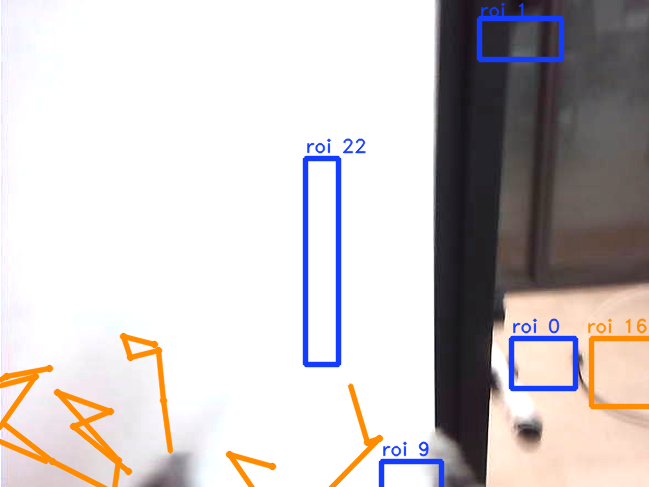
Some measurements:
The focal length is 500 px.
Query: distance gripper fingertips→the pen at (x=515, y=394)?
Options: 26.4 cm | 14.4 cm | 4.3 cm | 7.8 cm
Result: 26.4 cm
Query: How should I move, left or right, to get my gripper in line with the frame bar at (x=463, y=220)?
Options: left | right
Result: right
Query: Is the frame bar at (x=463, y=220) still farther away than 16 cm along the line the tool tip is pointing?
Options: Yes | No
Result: Yes
